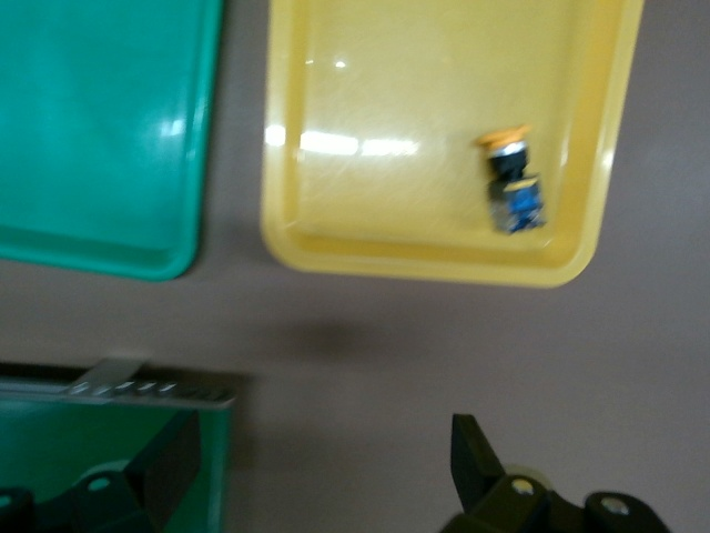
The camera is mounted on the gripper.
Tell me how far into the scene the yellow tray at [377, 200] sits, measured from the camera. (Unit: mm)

349

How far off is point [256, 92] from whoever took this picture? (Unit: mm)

327

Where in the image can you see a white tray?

not visible

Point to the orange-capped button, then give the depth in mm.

[509, 183], 323 millimetres

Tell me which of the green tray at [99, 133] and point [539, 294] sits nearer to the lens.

green tray at [99, 133]

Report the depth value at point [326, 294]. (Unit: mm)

362

